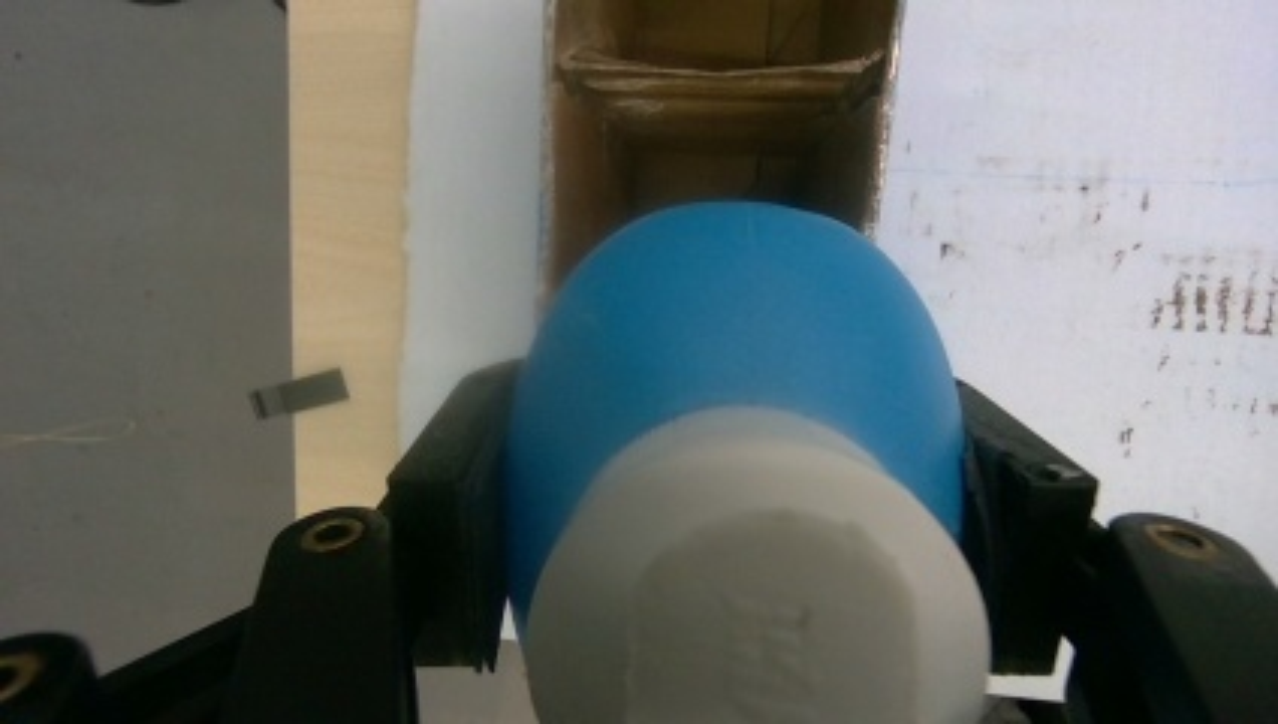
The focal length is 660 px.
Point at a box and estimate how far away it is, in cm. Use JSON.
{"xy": [715, 98], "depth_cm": 23.6}
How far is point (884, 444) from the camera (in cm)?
7.3
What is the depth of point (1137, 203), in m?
0.342
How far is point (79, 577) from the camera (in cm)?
118.6
